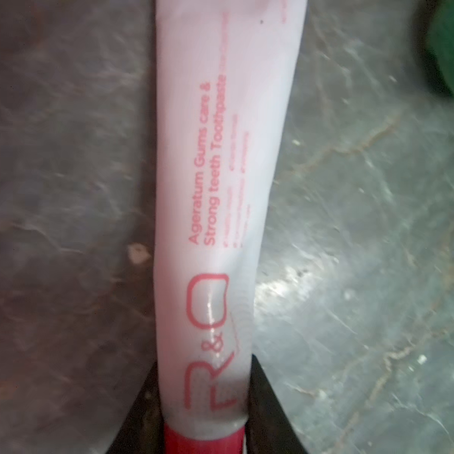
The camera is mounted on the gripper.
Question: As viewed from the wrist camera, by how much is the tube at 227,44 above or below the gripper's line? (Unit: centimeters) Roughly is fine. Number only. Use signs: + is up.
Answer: +10

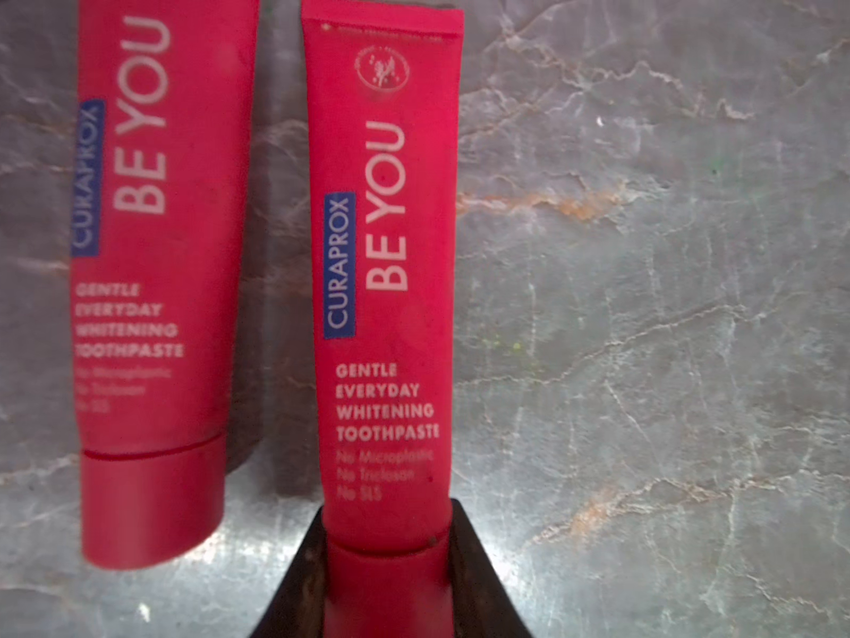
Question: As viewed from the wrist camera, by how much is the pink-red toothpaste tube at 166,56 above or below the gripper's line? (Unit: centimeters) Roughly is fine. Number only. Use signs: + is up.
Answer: +10

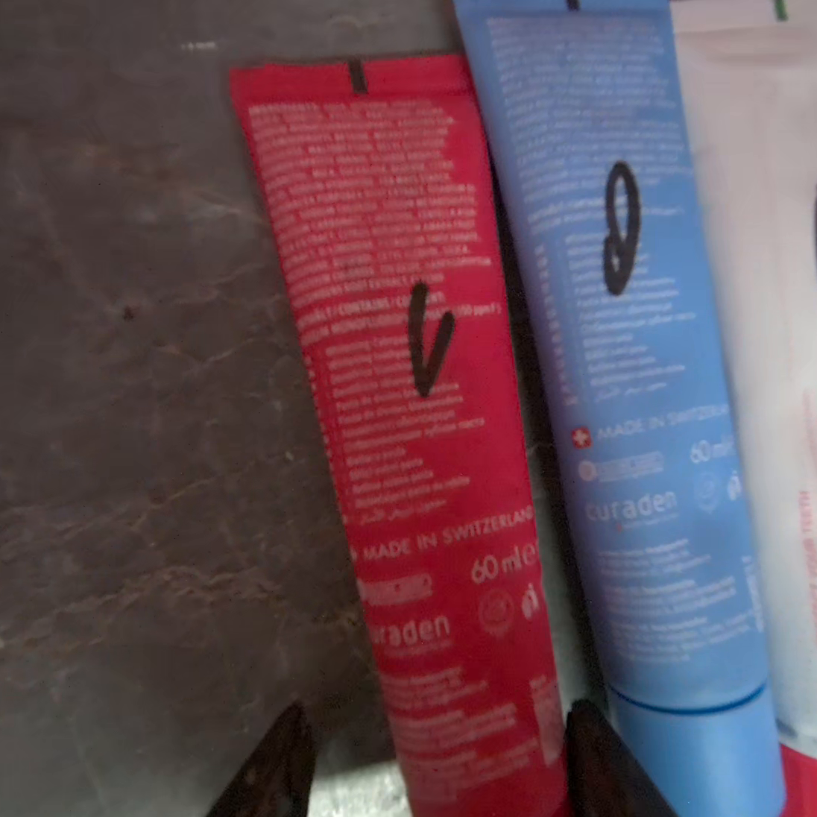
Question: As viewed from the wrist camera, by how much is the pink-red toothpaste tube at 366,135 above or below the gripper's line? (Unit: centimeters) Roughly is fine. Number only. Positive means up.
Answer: +9

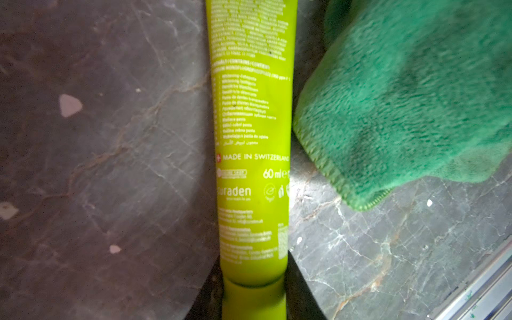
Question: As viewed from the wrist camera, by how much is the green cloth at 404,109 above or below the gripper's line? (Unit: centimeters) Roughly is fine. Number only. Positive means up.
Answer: +7

